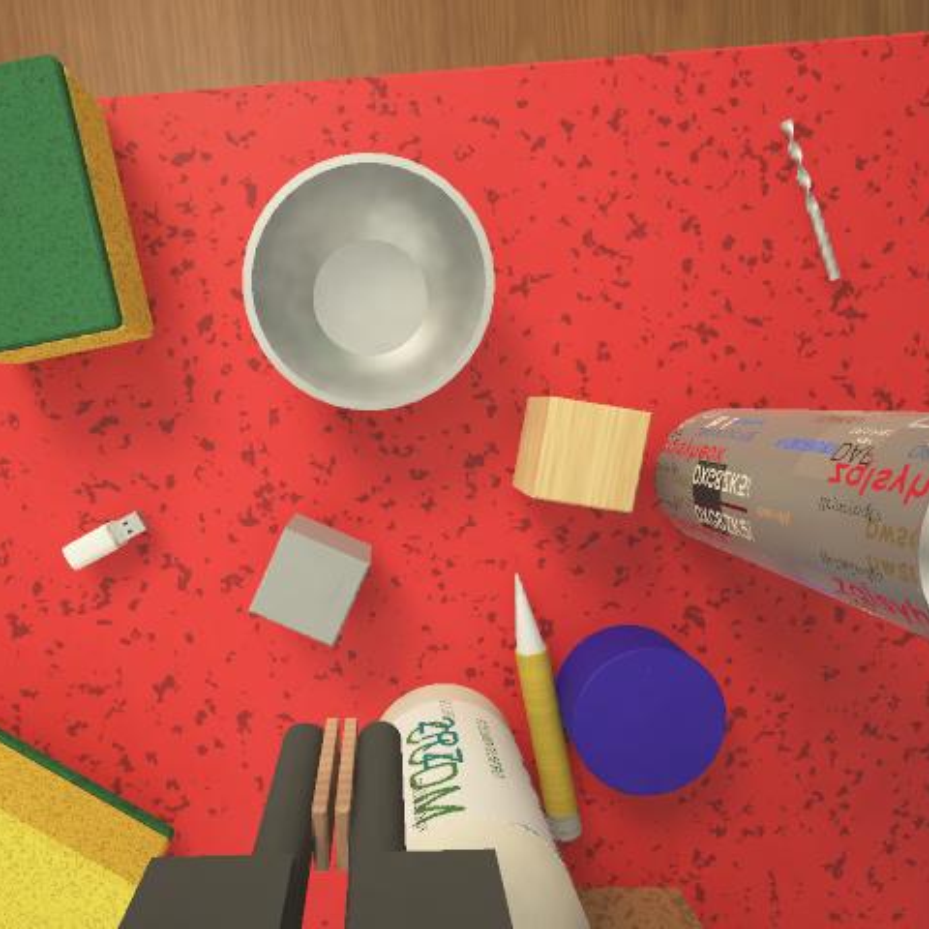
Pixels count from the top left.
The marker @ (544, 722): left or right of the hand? right
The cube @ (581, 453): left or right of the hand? right
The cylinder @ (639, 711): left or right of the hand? right
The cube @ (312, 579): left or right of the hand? left
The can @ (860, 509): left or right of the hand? right
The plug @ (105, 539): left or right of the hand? left
